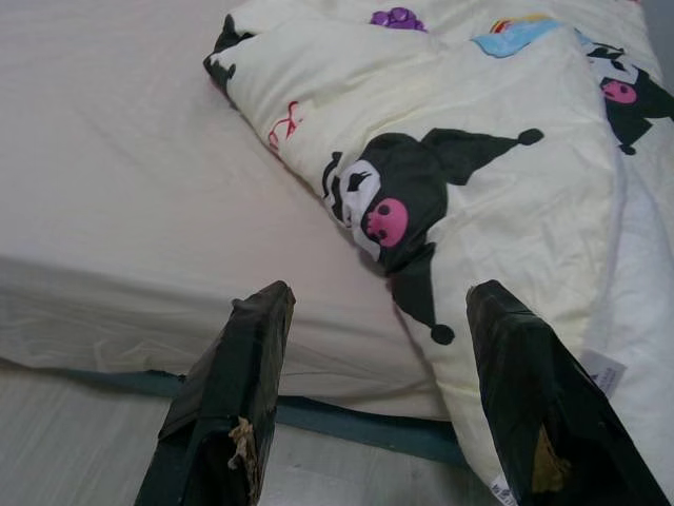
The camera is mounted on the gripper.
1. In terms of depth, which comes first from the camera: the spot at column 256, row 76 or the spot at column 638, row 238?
the spot at column 638, row 238
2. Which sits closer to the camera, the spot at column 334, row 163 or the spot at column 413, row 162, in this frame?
the spot at column 413, row 162
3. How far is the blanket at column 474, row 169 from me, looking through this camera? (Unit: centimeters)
32.5 cm
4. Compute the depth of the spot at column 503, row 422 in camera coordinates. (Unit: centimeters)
8.4 cm
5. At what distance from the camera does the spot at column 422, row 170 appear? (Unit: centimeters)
33.7 cm
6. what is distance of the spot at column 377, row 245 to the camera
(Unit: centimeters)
35.7 cm
